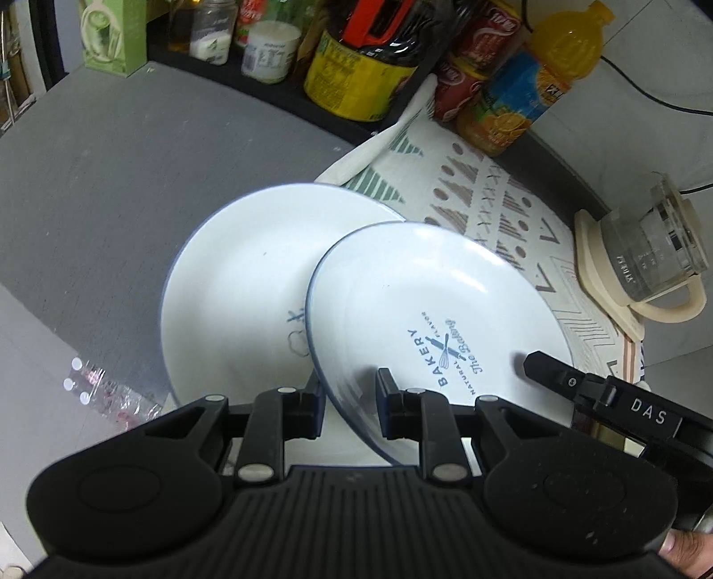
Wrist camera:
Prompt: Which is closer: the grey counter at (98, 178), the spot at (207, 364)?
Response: spot at (207, 364)

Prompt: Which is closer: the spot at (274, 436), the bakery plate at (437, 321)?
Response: spot at (274, 436)

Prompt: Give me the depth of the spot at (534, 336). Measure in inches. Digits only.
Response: 7.8

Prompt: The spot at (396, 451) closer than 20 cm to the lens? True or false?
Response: True

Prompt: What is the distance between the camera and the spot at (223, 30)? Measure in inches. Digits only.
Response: 9.8

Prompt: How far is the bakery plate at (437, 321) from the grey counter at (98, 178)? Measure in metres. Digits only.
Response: 0.303

